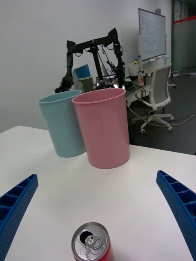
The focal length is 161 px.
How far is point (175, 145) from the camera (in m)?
2.03
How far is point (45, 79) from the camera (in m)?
1.84
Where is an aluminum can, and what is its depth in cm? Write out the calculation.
Location: (91, 244)
Edges: (71, 241), (110, 241)
Size in the image = 110 − 71 = 39 px
Real size ≈ 5.3 cm
Depth = focal length × real size ÷ size in the image = 161 × 5.3 ÷ 39 = 21.9 cm
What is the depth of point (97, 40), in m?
0.98
